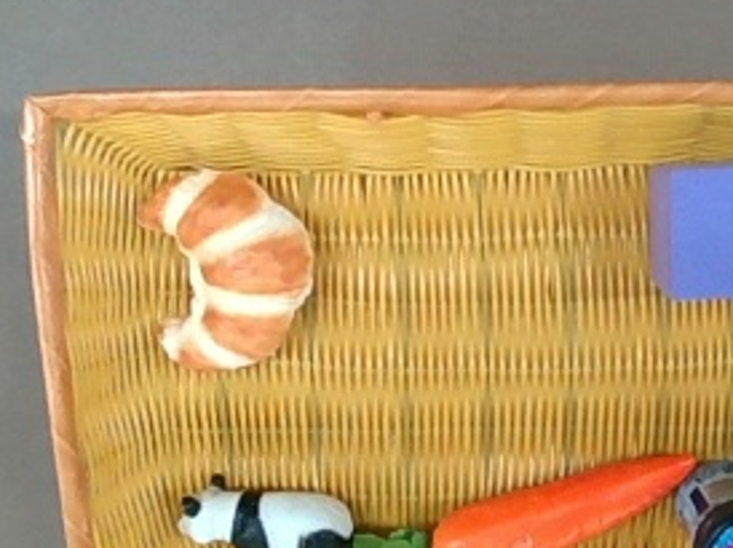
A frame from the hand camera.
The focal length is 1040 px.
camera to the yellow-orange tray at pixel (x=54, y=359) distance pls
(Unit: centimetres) The depth of the yellow-orange tray at pixel (x=54, y=359) is 50.8cm.
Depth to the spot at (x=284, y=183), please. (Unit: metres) The spot at (x=284, y=183) sits 0.547m from the camera.
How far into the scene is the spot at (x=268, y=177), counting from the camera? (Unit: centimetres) The z-distance from the camera to the spot at (x=268, y=177) is 54.8cm.
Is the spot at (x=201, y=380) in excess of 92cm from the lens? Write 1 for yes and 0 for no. 0
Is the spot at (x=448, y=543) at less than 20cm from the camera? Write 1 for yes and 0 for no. 0
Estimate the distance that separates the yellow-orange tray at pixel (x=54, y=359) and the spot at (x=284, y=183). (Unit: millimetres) A string stretched from the yellow-orange tray at pixel (x=54, y=359) to the spot at (x=284, y=183) would measure 141mm.
